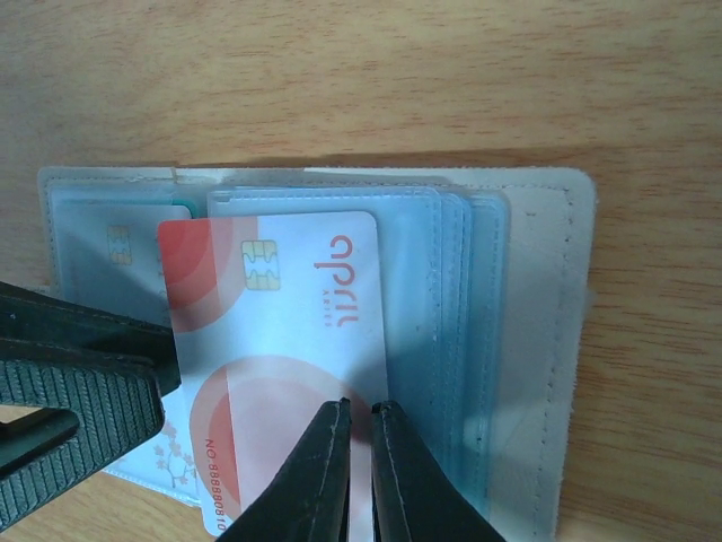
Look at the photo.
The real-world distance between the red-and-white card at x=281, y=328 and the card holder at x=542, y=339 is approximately 5.4 cm.
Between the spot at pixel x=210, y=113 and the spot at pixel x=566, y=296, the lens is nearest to the spot at pixel x=566, y=296.
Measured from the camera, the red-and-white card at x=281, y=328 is 9.8 cm away.
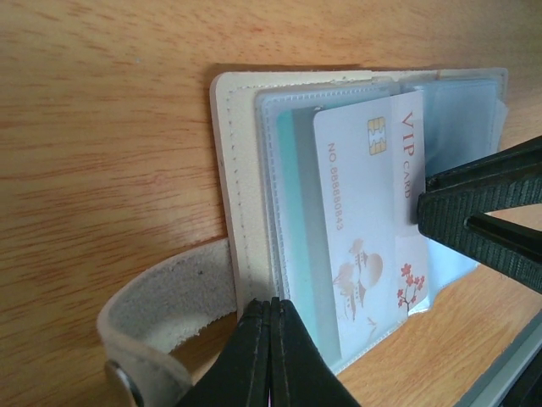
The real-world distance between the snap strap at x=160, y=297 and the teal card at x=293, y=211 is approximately 4.1 cm.
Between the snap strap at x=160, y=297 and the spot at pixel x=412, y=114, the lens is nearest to the snap strap at x=160, y=297.
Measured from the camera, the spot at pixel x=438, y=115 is 13.1 cm away.
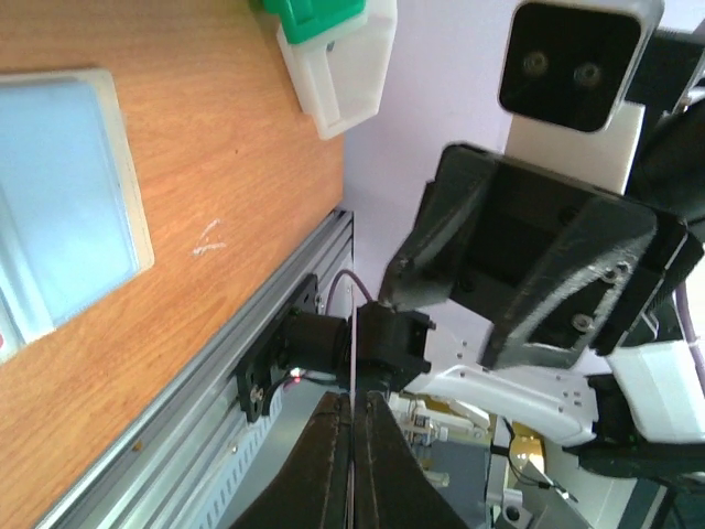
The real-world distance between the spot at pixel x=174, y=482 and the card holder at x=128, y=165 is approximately 22.2 cm.
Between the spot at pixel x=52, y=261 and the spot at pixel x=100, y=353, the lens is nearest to the spot at pixel x=52, y=261.
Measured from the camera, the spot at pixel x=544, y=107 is 16.2 cm away.
